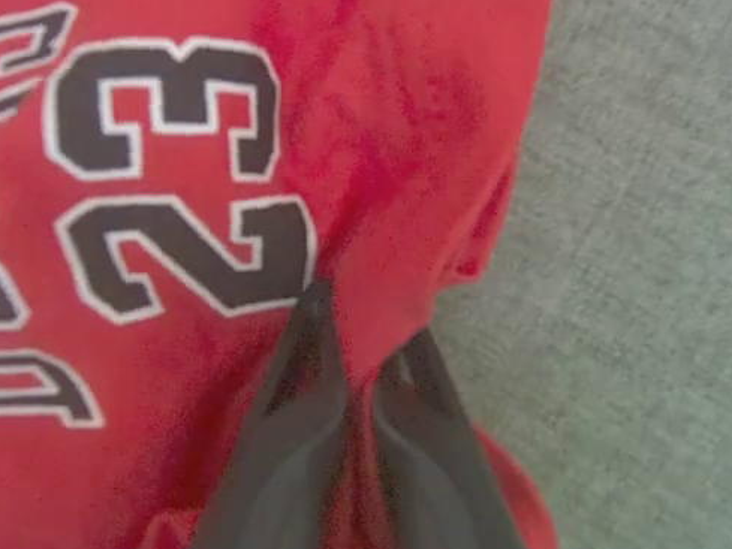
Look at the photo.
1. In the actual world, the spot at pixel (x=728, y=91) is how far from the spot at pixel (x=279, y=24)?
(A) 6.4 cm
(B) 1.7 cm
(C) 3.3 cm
(A) 6.4 cm
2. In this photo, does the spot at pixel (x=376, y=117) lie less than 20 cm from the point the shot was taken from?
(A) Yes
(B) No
(A) Yes
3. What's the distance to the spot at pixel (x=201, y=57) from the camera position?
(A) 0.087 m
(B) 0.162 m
(A) 0.087 m
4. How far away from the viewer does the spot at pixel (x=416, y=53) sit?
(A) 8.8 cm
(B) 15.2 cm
(A) 8.8 cm
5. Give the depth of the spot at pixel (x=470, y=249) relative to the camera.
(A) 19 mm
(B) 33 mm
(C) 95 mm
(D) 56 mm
(C) 95 mm
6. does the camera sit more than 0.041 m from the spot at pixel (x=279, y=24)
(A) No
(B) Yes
(B) Yes
